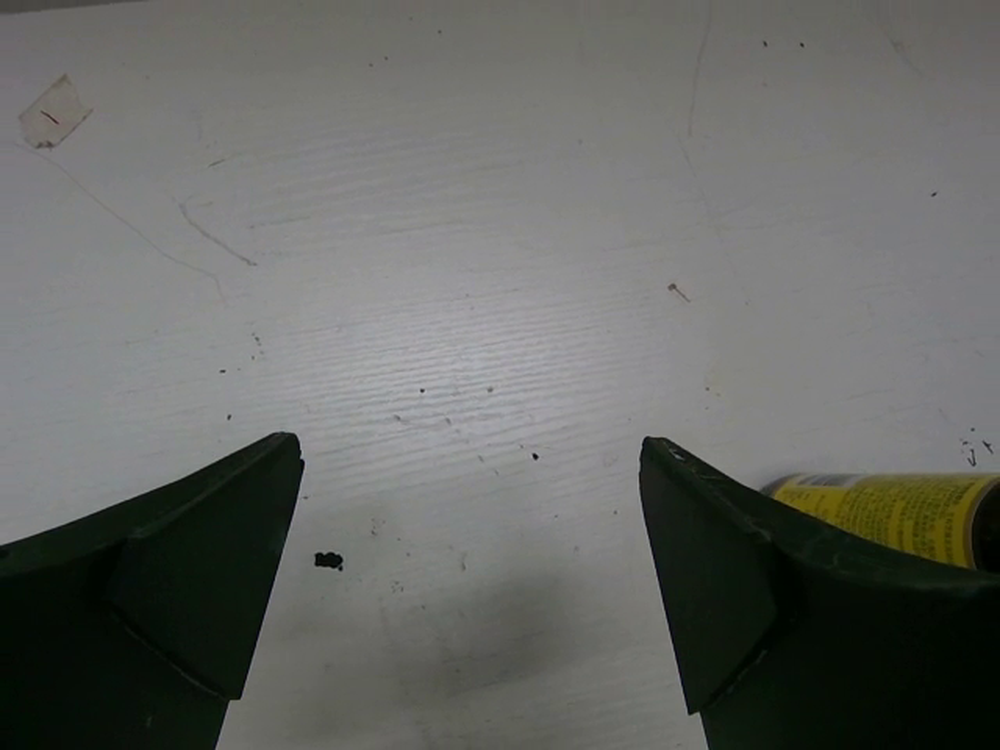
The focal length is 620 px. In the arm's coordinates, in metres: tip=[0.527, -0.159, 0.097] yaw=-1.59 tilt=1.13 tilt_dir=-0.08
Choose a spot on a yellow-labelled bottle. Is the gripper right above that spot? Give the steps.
Yellow-labelled bottle: pixel (935, 516)
Spot straight below the gripper: (448, 478)
Gap right in the picture ≈ 0.117 m
Gap up in the picture ≈ -0.016 m
Picture right, in the arm's axes = (cos(yaw), sin(yaw)) = (cos(-1.59), sin(-1.59)) = (-0.019, -1.000)
Picture up, in the arm's axes = (-sin(yaw), cos(yaw)) = (1.000, -0.019)
Move = gap right · picture right + gap up · picture up = 0.117 · (-0.019, -1.000) + (-0.016) · (1.000, -0.019) = (-0.018, -0.117) m
Target = tip + move = (0.527, -0.159) + (-0.018, -0.117) = (0.509, -0.276) m
Length of the move = √((-0.018)² + (-0.117)²) = 0.118 m
Lined up (within 0.02 m)? 0.118 ≥ 0.02, so no
